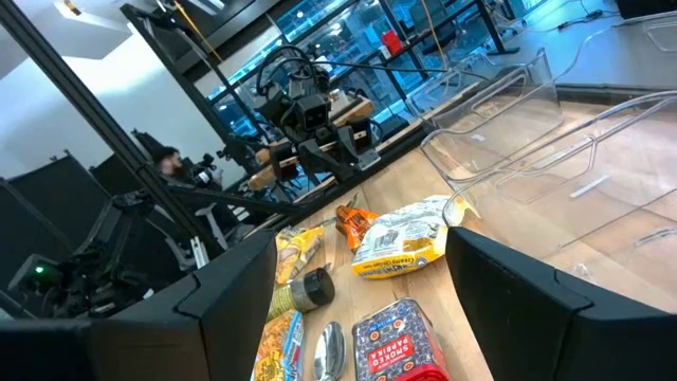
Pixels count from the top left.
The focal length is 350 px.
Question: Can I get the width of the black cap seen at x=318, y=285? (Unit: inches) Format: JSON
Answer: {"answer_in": 1.4}

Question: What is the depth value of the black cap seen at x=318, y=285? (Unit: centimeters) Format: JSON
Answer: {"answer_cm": 43.8}

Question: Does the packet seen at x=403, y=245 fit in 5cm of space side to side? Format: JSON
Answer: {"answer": false}

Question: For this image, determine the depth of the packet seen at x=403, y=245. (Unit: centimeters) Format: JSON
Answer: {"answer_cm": 38.8}

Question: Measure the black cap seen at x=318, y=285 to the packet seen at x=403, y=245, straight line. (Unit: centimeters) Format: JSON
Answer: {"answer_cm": 12.5}

